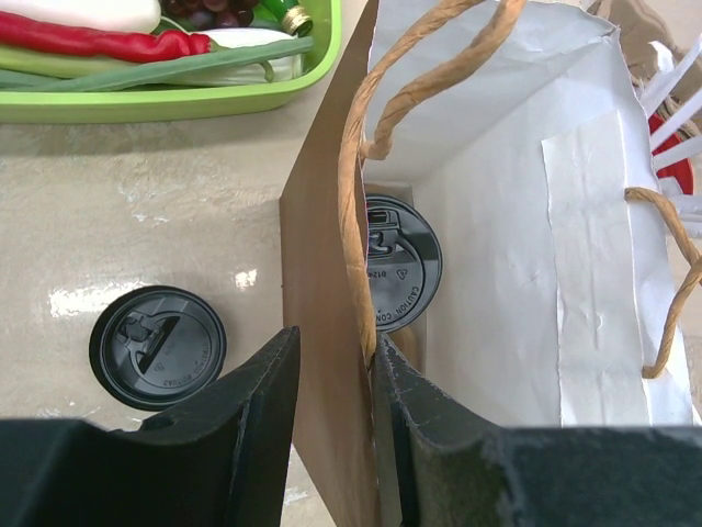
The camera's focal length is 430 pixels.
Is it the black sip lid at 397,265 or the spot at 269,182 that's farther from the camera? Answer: the spot at 269,182
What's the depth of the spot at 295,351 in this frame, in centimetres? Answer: about 13.0 cm
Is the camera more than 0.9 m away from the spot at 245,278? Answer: no
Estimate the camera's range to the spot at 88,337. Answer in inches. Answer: about 13.3 in
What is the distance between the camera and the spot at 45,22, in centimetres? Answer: about 29.7 cm
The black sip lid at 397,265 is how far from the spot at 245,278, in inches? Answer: about 5.8 in
